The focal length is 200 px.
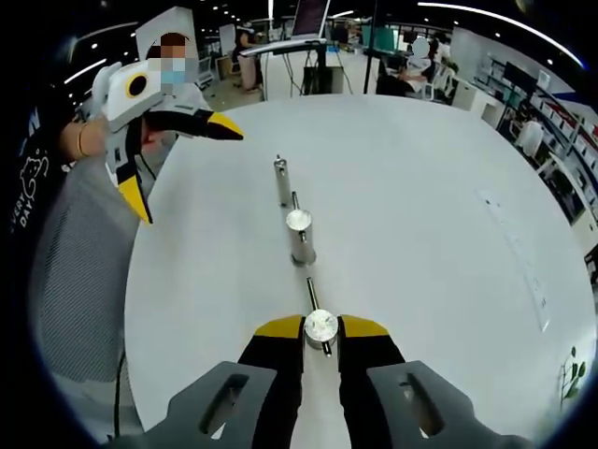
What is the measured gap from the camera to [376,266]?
7.58 inches

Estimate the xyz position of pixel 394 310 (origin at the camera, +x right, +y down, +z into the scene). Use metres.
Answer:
(0.080, 0.077, 0.166)

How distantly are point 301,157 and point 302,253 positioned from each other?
0.593ft

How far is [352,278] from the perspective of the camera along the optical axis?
0.186 metres

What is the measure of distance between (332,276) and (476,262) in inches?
7.54

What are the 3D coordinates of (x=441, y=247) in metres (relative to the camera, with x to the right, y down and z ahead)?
(0.157, 0.023, 0.201)

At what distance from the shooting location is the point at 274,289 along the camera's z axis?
0.593ft

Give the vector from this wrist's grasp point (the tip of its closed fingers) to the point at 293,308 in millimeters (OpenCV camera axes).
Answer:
(-20, 11, 45)

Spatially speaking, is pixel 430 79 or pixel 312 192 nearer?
pixel 312 192

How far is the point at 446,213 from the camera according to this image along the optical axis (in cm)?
23.1

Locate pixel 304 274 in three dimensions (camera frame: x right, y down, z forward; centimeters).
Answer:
(-0.7, 4.5, 18.9)

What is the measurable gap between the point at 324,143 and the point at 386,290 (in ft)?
0.837

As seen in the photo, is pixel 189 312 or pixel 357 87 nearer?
pixel 189 312

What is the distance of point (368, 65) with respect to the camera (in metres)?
1.240

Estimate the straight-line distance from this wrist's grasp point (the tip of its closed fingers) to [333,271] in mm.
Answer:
70

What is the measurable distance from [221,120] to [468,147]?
1.759 feet

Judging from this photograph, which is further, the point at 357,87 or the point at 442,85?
the point at 442,85

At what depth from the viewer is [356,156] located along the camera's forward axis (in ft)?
0.975

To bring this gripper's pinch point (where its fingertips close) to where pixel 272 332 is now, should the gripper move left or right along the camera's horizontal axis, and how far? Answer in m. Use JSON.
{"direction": "left", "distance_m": 0.023}

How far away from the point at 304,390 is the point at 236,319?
0.090 metres

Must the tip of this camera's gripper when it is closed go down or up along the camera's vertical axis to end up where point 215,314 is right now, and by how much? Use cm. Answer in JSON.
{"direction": "down", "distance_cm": 2.2}

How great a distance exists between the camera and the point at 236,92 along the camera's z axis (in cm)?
278.7

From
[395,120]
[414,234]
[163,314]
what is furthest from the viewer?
[395,120]

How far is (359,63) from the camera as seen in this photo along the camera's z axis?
1392mm

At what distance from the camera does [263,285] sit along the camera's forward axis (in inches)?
7.19

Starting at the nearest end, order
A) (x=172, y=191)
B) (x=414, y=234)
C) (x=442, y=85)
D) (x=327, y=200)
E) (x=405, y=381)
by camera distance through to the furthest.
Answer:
1. (x=405, y=381)
2. (x=414, y=234)
3. (x=327, y=200)
4. (x=172, y=191)
5. (x=442, y=85)

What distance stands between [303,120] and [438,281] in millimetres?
382
